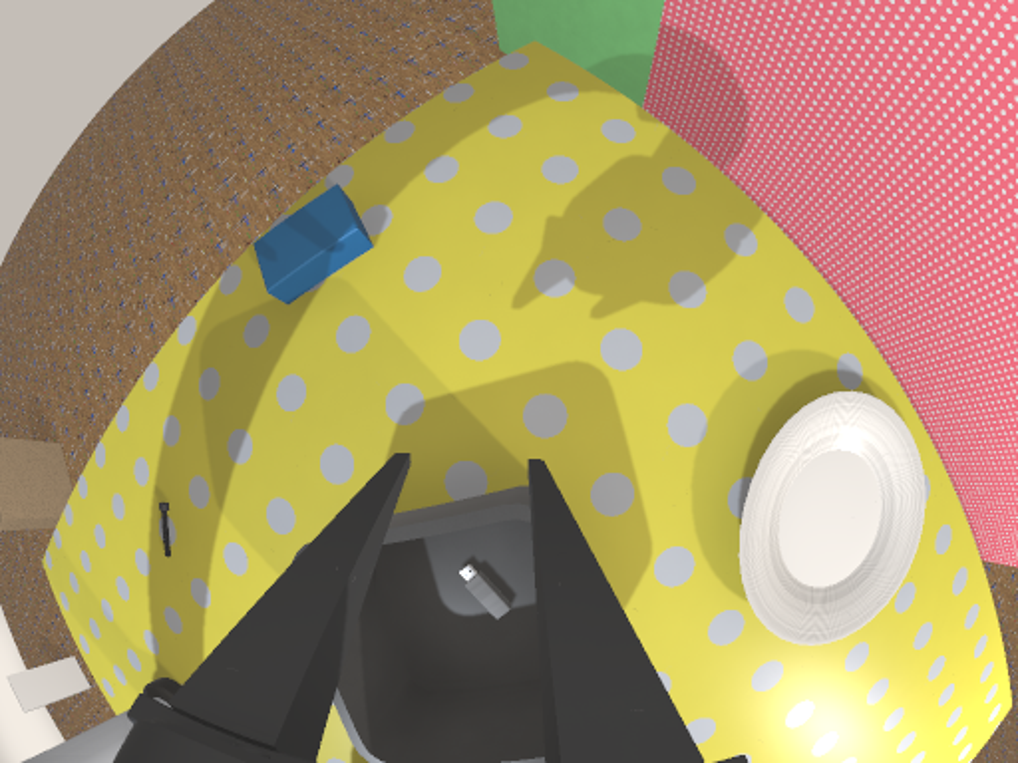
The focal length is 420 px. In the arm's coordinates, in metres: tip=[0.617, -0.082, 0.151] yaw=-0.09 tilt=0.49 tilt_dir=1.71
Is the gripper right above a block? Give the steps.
Block: pixel (311, 245)
Spot straight below the gripper: (501, 456)
Offset right in the image ≈ -0.120 m
Offset up in the image ≈ 0.120 m
Image right, in the arm's axes = (cos(yaw), sin(yaw)) = (cos(-0.09), sin(-0.09)) = (0.996, -0.090)
Image up, in the arm's axes = (-sin(yaw), cos(yaw)) = (0.090, 0.996)
Move = offset right × image right + offset up × image up = -0.120 × (0.996, -0.090) + 0.120 × (0.090, 0.996) = (-0.109, 0.130) m
Target = tip + move = (0.617, -0.082) + (-0.109, 0.130) = (0.508, 0.048) m
Length of the move = √((-0.109)² + 0.130²) = 0.170 m
Lined up (within 0.02 m)? 0.170 ≥ 0.02, so no
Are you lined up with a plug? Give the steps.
Plug: pixel (486, 591)
Spot straight below the gripper: (501, 456)
Offset right in the image ≈ -0.004 m
Offset up in the image ≈ -0.074 m
Image right, in the arm's axes = (cos(yaw), sin(yaw)) = (cos(-0.09), sin(-0.09)) = (0.996, -0.090)
Image up, in the arm's axes = (-sin(yaw), cos(yaw)) = (0.090, 0.996)
Move = offset right × image right + offset up × image up = -0.004 × (0.996, -0.090) + (-0.074) × (0.090, 0.996) = (-0.011, -0.073) m
Target = tip + move = (0.617, -0.082) + (-0.011, -0.073) = (0.606, -0.155) m
Length of the move = √((-0.011)² + (-0.073)²) = 0.074 m
Lined up (within 0.02 m)? 0.074 ≥ 0.02, so no
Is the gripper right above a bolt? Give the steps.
Bolt: pixel (166, 527)
Spot straight below the gripper: (501, 456)
Offset right in the image ≈ -0.259 m
Offset up in the image ≈ -0.079 m
Image right, in the arm's axes = (cos(yaw), sin(yaw)) = (cos(-0.09), sin(-0.09)) = (0.996, -0.090)
Image up, in the arm's axes = (-sin(yaw), cos(yaw)) = (0.090, 0.996)
Move = offset right × image right + offset up × image up = -0.259 × (0.996, -0.090) + (-0.079) × (0.090, 0.996) = (-0.265, -0.055) m
Target = tip + move = (0.617, -0.082) + (-0.265, -0.055) = (0.352, -0.137) m
Length of the move = √((-0.265)² + (-0.055)²) = 0.271 m
Lined up (within 0.02 m)? 0.271 ≥ 0.02, so no
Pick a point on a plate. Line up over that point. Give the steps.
Plate: pixel (832, 519)
Spot straight below the gripper: (501, 456)
Offset right in the image ≈ 0.205 m
Offset up in the image ≈ -0.041 m
Image right, in the arm's axes = (cos(yaw), sin(yaw)) = (cos(-0.09), sin(-0.09)) = (0.996, -0.090)
Image up, in the arm's axes = (-sin(yaw), cos(yaw)) = (0.090, 0.996)
Move = offset right × image right + offset up × image up = 0.205 × (0.996, -0.090) + (-0.041) × (0.090, 0.996) = (0.200, -0.059) m
Target = tip + move = (0.617, -0.082) + (0.200, -0.059) = (0.817, -0.141) m
Length of the move = √(0.200² + (-0.059)²) = 0.209 m
Already lined up (within 0.02 m)? 0.209 ≥ 0.02, so no
